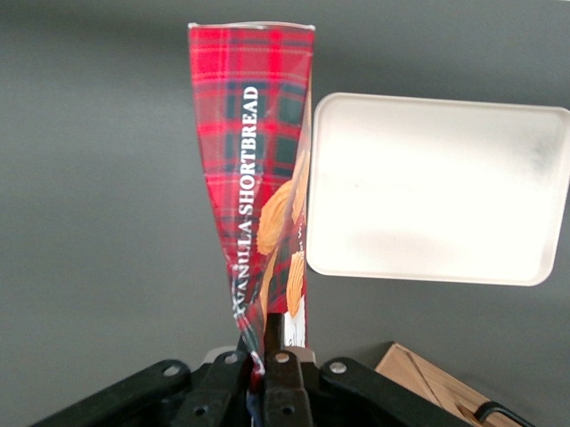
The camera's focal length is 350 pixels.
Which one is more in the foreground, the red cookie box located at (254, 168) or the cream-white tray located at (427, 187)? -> Of the red cookie box located at (254, 168) and the cream-white tray located at (427, 187), the camera is closer to the red cookie box.
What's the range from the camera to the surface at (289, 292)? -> In camera coordinates, the surface at (289, 292) has a depth of 6.1 in.
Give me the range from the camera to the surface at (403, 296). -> The estimated depth of the surface at (403, 296) from the camera is 21.3 in.
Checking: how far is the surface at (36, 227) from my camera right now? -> In camera coordinates, the surface at (36, 227) has a depth of 20.6 in.
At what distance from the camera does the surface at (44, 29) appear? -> By my estimate, the surface at (44, 29) is 18.8 in from the camera.
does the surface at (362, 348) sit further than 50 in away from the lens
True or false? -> False
